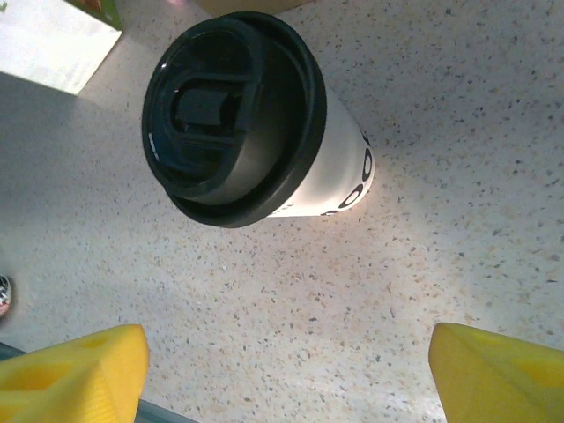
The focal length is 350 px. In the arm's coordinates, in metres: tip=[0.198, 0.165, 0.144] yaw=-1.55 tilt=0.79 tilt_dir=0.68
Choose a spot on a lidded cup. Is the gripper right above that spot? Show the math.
Lidded cup: pixel (347, 167)
Where the gripper would land: (405, 298)
Offset right in the image ≈ -0.011 m
Offset up in the image ≈ 0.067 m
Image right, in the arm's axes = (cos(yaw), sin(yaw)) = (cos(-1.55), sin(-1.55)) = (0.021, -1.000)
Image up, in the arm's axes = (-sin(yaw), cos(yaw)) = (1.000, 0.021)
Move = offset right * image right + offset up * image up = -0.011 * (0.021, -1.000) + 0.067 * (1.000, 0.021) = (0.067, 0.012) m
Target = tip + move = (0.198, 0.165) + (0.067, 0.012) = (0.265, 0.177) m
Distance to move = sqrt(0.067^2 + 0.012^2) = 0.068 m
Lined up (within 0.02 m)? 0.068 >= 0.02, so no
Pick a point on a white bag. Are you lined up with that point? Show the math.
White bag: pixel (53, 39)
Where the gripper would land: (405, 298)
Offset right in the image ≈ -0.332 m
Offset up in the image ≈ 0.260 m
Image right, in the arm's axes = (cos(yaw), sin(yaw)) = (cos(-1.55), sin(-1.55)) = (0.021, -1.000)
Image up, in the arm's axes = (-sin(yaw), cos(yaw)) = (1.000, 0.021)
Move = offset right * image right + offset up * image up = -0.332 * (0.021, -1.000) + 0.260 * (1.000, 0.021) = (0.253, 0.337) m
Target = tip + move = (0.198, 0.165) + (0.253, 0.337) = (0.451, 0.502) m
Distance to move = sqrt(0.253^2 + 0.337^2) = 0.421 m
Lined up (within 0.02 m)? 0.421 >= 0.02, so no
